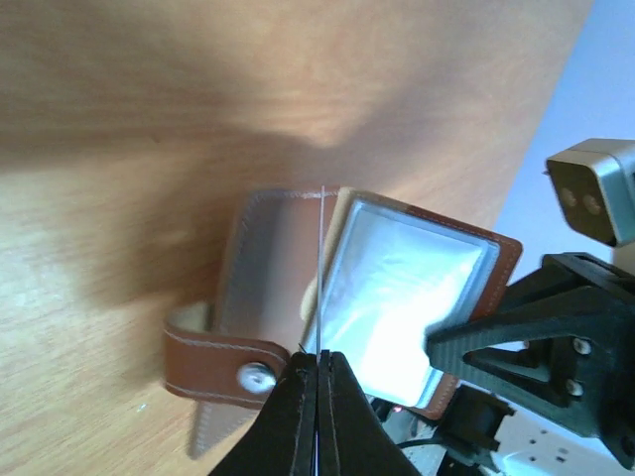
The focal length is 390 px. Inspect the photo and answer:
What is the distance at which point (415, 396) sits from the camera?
19.5 cm

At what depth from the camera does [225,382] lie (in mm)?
123

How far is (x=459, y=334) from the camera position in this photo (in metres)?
0.18

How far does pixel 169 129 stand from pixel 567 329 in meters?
0.17

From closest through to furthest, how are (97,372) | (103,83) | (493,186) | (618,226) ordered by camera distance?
(103,83) → (97,372) → (618,226) → (493,186)

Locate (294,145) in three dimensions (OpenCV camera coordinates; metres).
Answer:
(-0.008, -0.036, 0.157)

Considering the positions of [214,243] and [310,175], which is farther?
[310,175]

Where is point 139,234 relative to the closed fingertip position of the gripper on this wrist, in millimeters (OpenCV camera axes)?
(-54, -34, 22)

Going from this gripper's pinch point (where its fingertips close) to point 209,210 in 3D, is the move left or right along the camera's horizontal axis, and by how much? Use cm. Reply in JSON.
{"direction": "left", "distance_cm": 3.7}

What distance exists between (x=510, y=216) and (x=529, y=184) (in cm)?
6.4

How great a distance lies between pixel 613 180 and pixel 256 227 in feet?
0.47

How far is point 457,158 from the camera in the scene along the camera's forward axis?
0.34 m

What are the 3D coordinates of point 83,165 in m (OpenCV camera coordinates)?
(-0.058, -0.018, 0.096)

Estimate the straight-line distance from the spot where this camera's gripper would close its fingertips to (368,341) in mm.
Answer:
90

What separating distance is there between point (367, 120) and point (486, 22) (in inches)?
5.49

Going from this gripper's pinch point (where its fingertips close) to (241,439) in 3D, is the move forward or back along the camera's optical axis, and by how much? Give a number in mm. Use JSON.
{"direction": "back", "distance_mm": 38}

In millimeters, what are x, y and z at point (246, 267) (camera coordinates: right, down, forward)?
(-26, 12, 147)

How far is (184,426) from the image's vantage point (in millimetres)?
182

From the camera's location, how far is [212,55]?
111 millimetres

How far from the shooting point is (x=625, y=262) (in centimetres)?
19.0

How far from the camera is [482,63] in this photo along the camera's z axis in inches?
11.24

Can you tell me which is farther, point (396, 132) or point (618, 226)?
point (396, 132)

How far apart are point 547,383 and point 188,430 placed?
17.7 cm

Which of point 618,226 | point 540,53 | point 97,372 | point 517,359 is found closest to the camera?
point 97,372

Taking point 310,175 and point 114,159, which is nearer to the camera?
point 114,159

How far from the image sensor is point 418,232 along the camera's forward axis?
16.3cm
